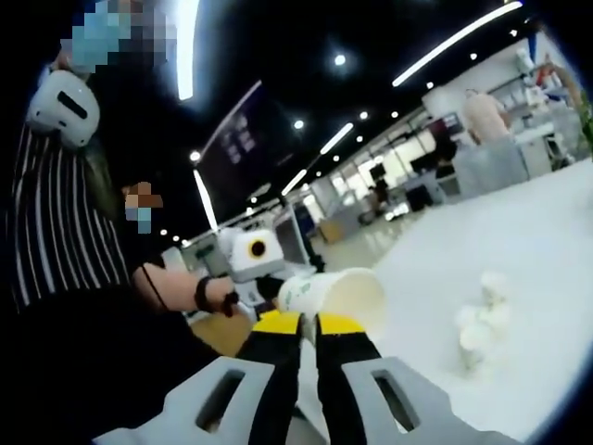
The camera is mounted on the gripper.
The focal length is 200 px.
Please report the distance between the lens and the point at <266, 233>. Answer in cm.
26.6
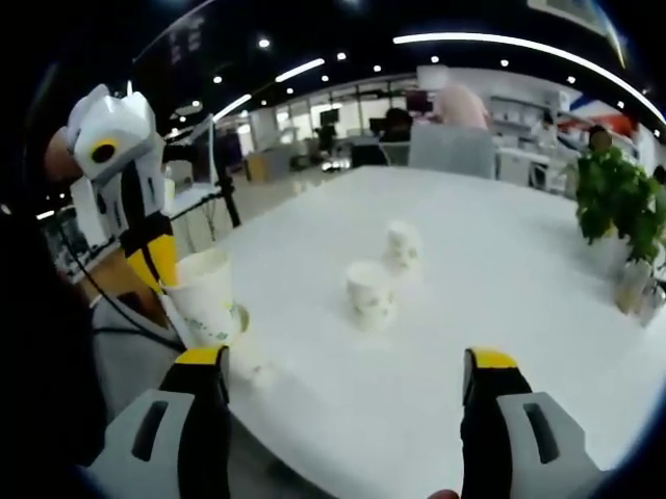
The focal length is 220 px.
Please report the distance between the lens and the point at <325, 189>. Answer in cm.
91.7
